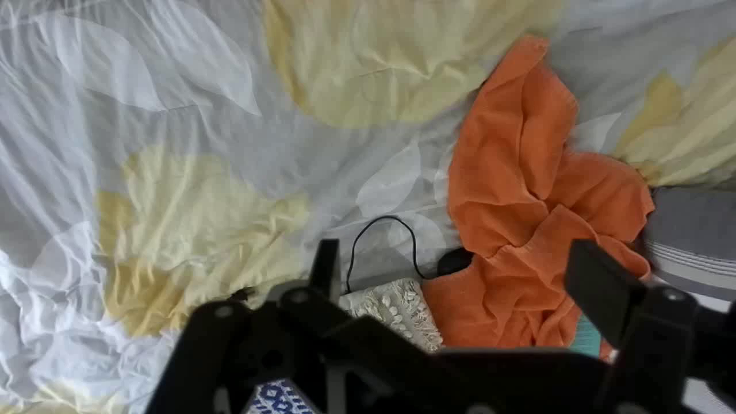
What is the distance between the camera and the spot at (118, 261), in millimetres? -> 745 millimetres
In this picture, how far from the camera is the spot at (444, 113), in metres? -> 0.620 metres
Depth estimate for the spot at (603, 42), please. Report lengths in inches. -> 22.3 inches
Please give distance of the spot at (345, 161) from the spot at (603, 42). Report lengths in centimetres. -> 39.3 centimetres
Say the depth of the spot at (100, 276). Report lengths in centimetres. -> 75.2 centimetres
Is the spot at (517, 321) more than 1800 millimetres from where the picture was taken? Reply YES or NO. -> NO
